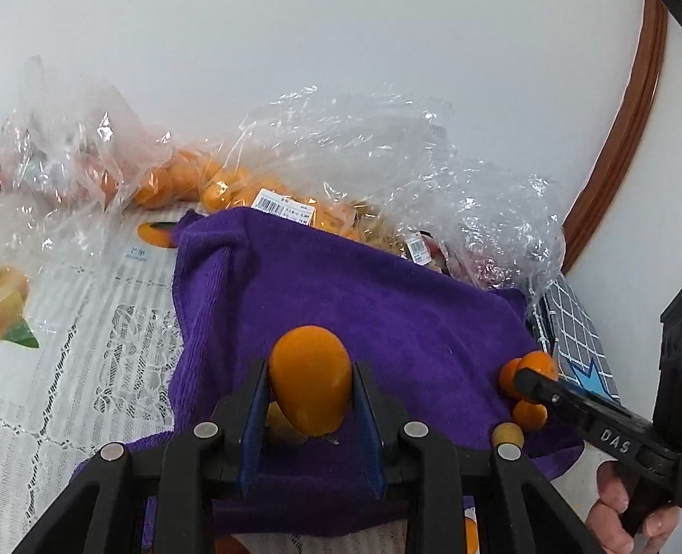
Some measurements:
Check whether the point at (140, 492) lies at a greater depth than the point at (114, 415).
no

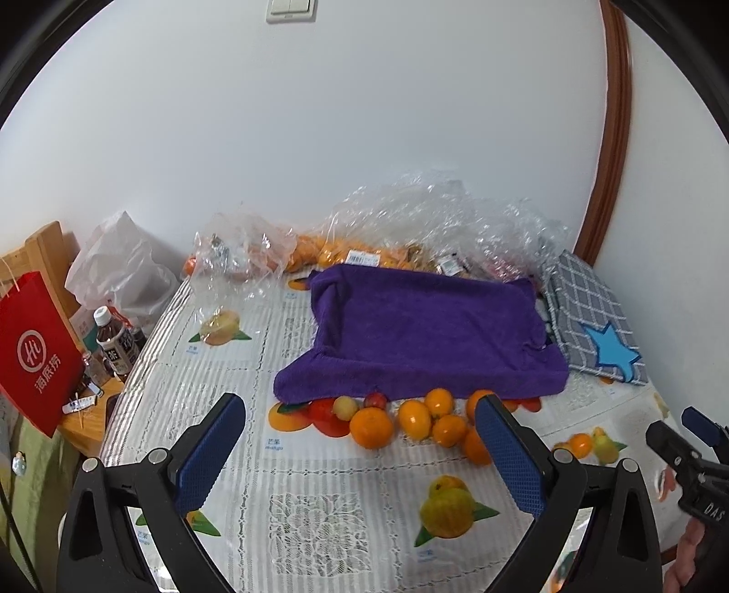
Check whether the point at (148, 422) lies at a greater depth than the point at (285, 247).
no

